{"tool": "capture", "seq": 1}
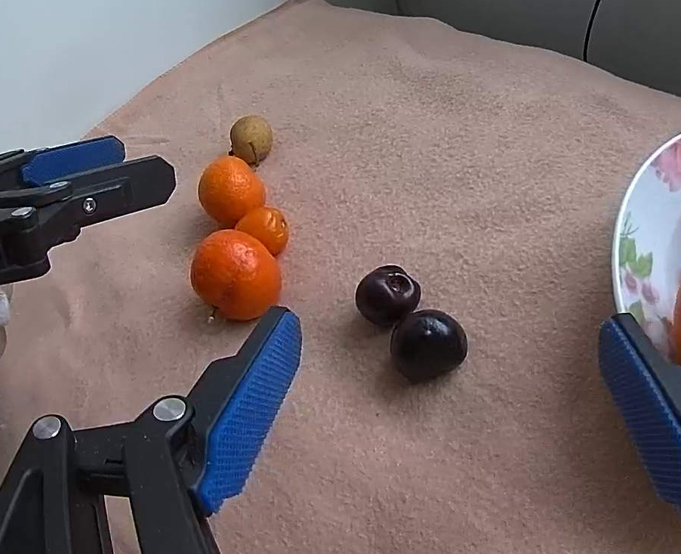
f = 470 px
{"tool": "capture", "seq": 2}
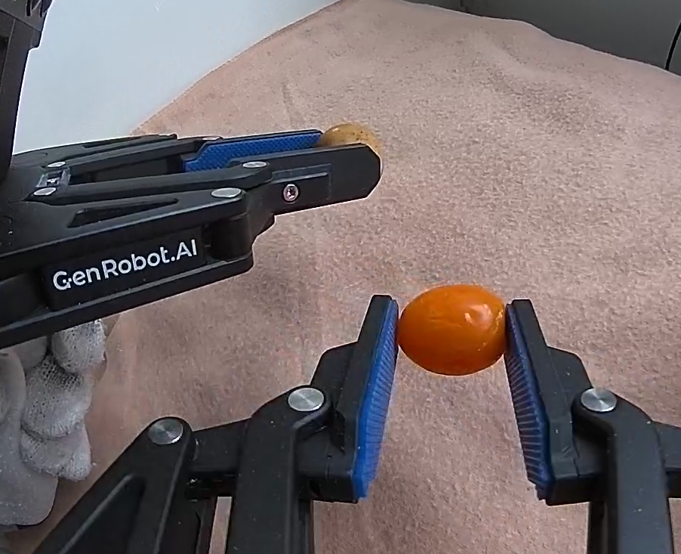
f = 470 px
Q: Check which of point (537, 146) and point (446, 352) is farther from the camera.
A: Point (537, 146).
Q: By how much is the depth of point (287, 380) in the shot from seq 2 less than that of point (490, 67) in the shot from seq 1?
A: 7.8 cm.
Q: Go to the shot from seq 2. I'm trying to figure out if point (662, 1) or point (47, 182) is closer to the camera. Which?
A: Point (47, 182).
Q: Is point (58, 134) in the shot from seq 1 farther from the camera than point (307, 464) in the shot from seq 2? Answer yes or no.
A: Yes.
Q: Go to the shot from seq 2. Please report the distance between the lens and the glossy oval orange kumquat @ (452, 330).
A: 11.0 cm.
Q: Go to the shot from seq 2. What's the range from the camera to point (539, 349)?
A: 9.4 cm.
